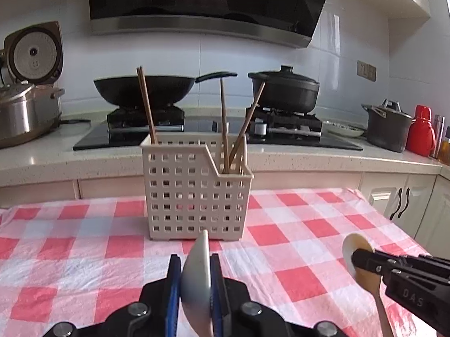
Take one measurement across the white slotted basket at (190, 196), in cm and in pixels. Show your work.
Physical size ~ 14.3 cm
Edge pixels: (144, 186), (250, 186)
Size in pixels = 250 - 144 = 106 px
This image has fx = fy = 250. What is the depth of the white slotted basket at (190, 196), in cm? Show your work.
Depth = focal length * physical size / size in pixels = 250 * 14.3 / 106 = 33.7 cm
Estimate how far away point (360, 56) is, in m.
0.973
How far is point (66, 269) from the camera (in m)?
0.297
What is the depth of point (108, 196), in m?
0.492
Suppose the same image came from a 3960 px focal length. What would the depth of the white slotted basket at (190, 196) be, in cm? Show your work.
Depth = focal length * physical size / size in pixels = 3960 * 14.3 / 106 = 534.2 cm
